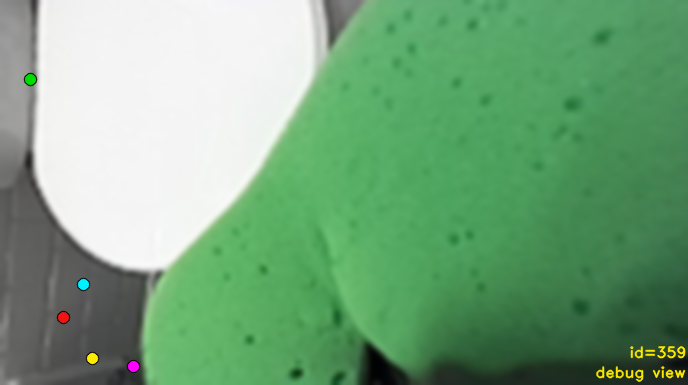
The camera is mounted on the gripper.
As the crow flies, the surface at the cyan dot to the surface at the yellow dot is twenty-two centimetres.
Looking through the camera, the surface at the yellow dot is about ninety-three centimetres away.
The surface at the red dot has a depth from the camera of eighty-five centimetres.
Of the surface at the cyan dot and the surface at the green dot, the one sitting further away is the surface at the cyan dot.
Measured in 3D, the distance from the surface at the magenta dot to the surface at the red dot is twenty-five centimetres.
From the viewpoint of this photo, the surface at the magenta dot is one hundred centimetres away.
